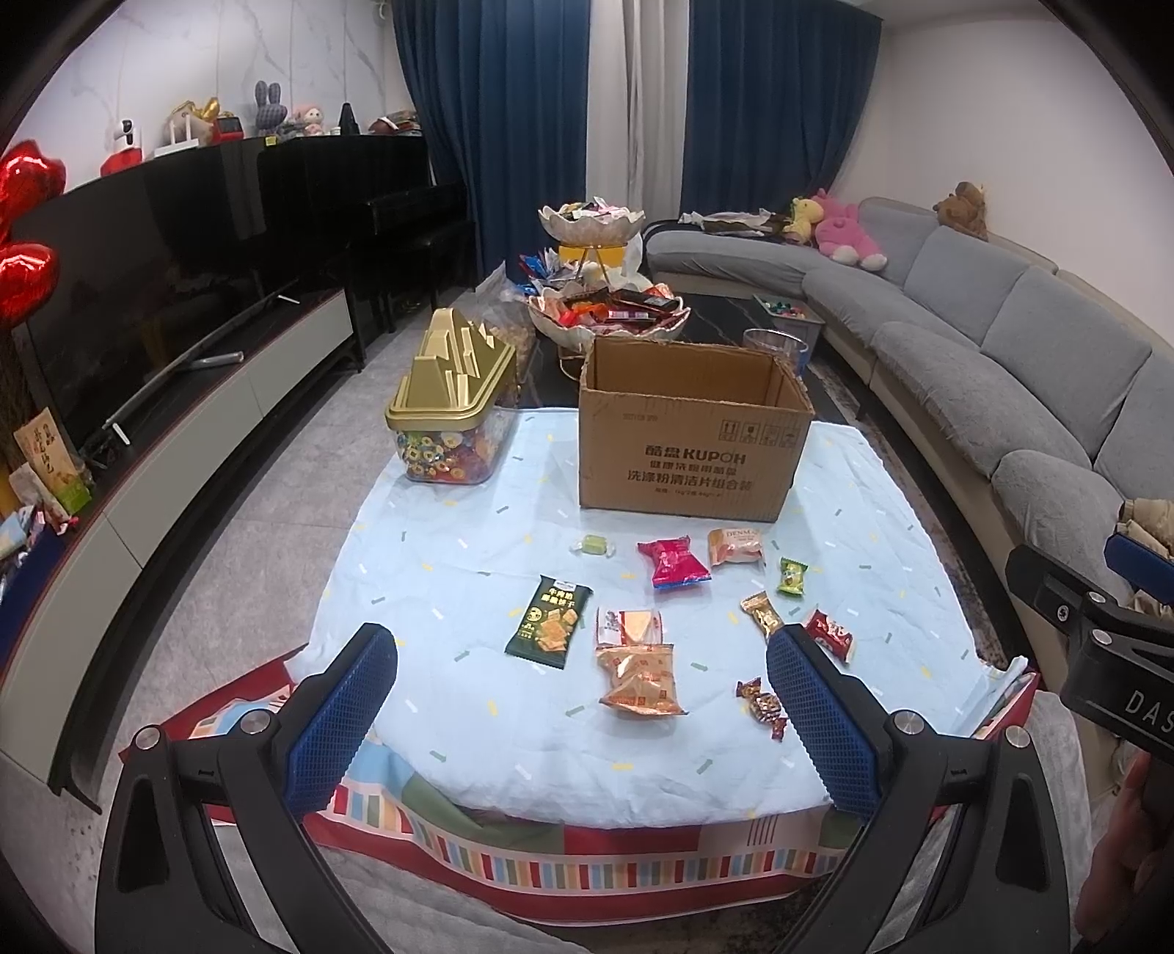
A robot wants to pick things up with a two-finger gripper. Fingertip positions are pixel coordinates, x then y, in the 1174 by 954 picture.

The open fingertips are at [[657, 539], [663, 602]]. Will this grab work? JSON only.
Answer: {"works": true}

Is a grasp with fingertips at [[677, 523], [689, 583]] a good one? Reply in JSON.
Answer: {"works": false, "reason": "finger_hits_object"}

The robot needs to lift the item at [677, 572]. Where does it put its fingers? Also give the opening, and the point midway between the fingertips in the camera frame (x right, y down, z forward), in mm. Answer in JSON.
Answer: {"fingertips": [[636, 556], [714, 573]], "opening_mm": 81, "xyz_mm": [94, 67, 441]}

